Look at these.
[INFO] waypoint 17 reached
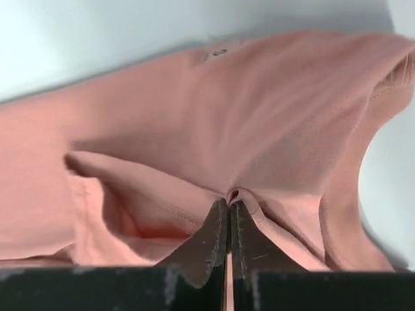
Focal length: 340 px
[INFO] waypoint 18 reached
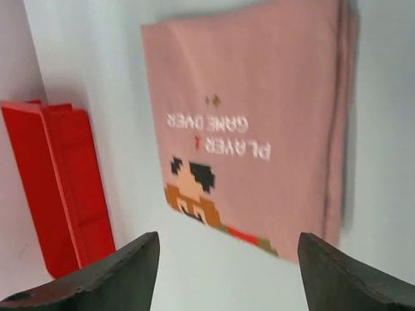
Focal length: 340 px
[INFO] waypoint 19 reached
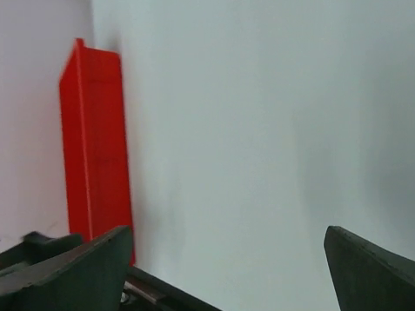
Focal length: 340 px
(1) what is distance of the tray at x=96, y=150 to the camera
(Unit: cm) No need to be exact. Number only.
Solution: 61
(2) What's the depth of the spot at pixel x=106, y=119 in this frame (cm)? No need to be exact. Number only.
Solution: 62
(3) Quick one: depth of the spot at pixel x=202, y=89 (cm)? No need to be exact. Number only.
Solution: 38
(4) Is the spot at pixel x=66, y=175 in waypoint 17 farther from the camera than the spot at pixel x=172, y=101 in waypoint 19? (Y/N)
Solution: N.
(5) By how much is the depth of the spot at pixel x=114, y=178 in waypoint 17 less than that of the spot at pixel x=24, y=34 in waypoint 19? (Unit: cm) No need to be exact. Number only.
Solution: 61
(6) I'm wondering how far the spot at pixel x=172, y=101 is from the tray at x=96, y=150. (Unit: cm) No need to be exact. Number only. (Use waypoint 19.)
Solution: 23
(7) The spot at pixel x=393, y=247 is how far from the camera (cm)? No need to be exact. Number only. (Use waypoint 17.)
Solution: 23
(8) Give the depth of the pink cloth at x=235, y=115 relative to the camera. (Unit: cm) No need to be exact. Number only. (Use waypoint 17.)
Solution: 20
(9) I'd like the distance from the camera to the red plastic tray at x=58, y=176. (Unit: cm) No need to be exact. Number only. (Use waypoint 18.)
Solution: 57
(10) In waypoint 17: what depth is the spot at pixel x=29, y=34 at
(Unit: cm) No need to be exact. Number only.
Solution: 22
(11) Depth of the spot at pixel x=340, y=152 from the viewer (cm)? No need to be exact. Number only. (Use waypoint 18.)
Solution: 25
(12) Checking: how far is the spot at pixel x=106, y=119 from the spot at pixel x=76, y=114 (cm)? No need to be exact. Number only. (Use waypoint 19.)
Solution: 28
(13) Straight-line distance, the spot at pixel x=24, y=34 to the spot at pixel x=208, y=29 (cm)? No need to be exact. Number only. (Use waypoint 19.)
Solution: 67
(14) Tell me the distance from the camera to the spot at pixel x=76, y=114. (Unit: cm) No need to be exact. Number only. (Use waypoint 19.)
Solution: 86
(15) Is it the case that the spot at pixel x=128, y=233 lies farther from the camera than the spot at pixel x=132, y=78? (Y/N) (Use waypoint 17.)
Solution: Y.
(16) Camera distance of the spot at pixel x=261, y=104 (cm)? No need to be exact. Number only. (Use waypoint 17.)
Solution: 19
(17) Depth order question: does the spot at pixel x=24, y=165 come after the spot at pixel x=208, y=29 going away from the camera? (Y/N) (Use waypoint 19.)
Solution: Y.
